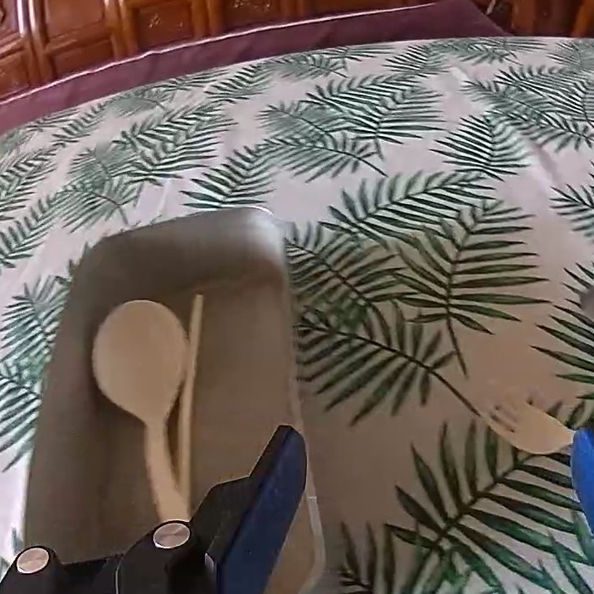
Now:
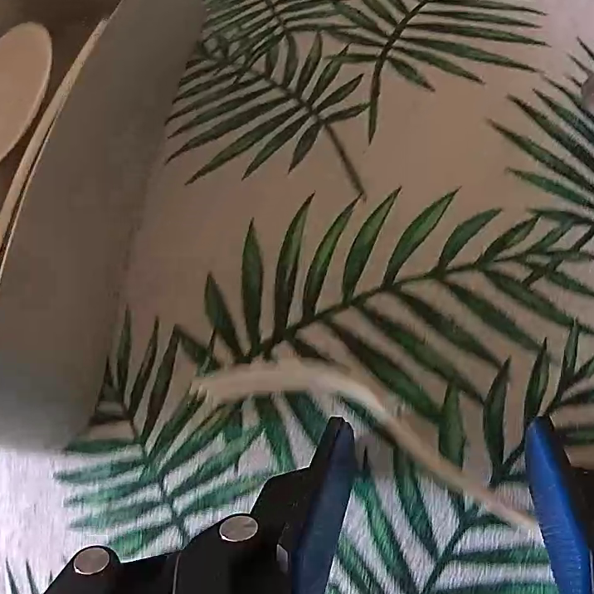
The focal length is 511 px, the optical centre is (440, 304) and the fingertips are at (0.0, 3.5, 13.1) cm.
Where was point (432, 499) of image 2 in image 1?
[585, 572]
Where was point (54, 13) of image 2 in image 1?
[152, 287]
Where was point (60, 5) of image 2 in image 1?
[157, 280]
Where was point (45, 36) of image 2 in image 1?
[169, 314]
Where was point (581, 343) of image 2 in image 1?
out of view
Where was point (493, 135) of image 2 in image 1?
[538, 355]
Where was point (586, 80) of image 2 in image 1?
[579, 299]
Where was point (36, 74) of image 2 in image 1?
[176, 348]
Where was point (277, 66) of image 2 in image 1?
[376, 332]
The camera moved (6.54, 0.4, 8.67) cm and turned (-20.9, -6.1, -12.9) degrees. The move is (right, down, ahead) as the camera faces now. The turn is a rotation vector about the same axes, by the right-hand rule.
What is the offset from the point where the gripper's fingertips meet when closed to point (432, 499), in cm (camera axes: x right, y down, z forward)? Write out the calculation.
Match in image 1: (585, 572)
Lens distortion: too large to triangulate
Depth by eye ≈ 12.4 cm
Right of the camera ≈ -0.2 cm
Down from the camera ≈ 5.0 cm
Offset = (right, down, depth) − fingertips = (-0.2, 5.0, 12.4) − (0.0, 3.5, 13.1) = (-0.2, 1.5, -0.7) cm
Is that point where the fingertips would close? maybe
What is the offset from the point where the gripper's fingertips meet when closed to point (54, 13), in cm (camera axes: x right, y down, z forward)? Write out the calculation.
Match in image 1: (152, 287)
Lens distortion: too large to triangulate
Depth by eye ≈ 16.6 cm
Right of the camera ≈ -19.1 cm
Down from the camera ≈ -14.3 cm
Offset = (right, down, depth) − fingertips = (-19.1, -14.3, 16.6) − (0.0, 3.5, 13.1) = (-19.1, -17.8, 3.5) cm
Is that point where the fingertips would close? no
